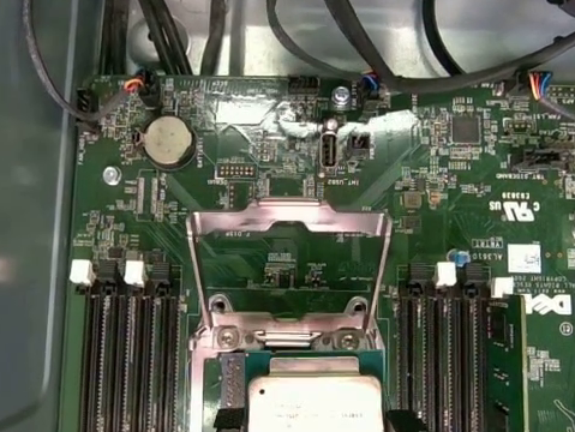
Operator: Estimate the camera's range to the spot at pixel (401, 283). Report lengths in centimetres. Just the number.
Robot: 18.9
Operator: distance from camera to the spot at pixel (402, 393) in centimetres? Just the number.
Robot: 18.3
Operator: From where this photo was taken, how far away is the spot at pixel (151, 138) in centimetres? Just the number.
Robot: 19.2
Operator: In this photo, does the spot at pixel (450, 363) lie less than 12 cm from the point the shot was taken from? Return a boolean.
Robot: False
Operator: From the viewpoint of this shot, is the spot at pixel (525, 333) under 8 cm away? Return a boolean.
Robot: False
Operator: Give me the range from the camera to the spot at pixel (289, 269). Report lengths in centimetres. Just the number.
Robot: 19.1
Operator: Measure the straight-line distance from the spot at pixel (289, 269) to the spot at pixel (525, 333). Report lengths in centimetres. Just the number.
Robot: 8.7
